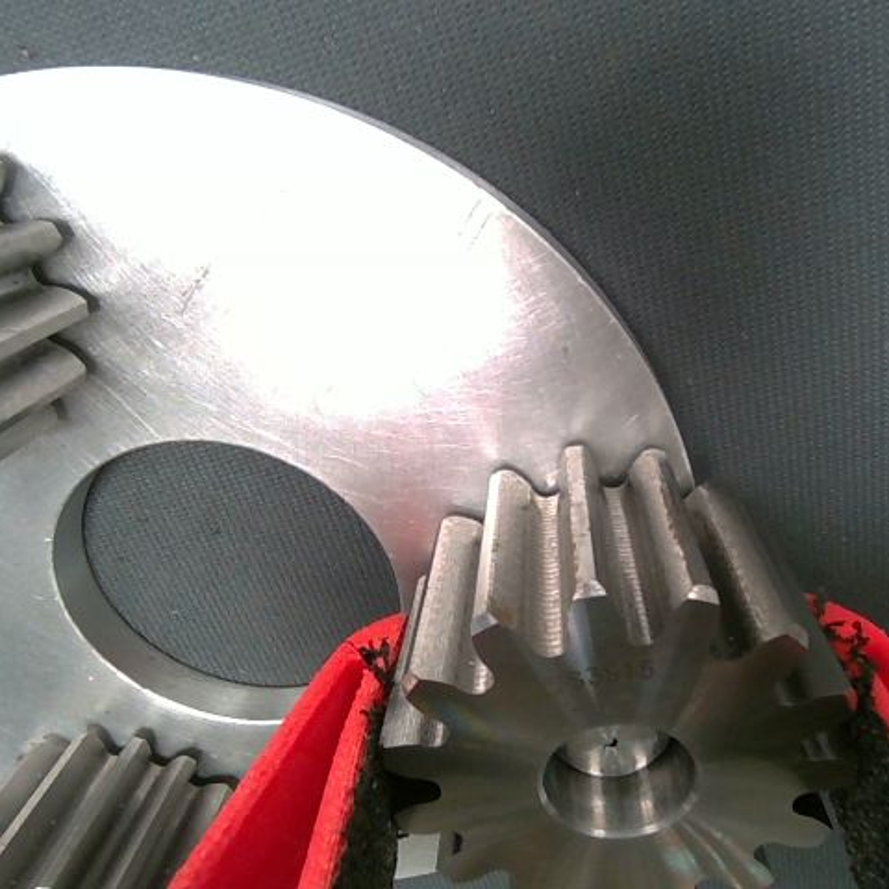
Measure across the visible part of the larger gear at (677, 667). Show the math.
Actual size ~ 4.5 cm
Edges: (399, 667), (838, 667)
Size in the image = 838 - 399 = 439 px
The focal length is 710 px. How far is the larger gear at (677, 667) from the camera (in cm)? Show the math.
Distance = focal length * actual size / size in the image = 710 * 4.5 / 439 = 7.3 cm
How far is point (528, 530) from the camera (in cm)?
8.6
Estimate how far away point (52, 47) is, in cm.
7.7
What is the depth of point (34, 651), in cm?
10.8
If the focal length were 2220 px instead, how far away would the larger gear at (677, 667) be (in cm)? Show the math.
Distance = focal length * actual size / size in the image = 2220 * 4.5 / 439 = 22.8 cm
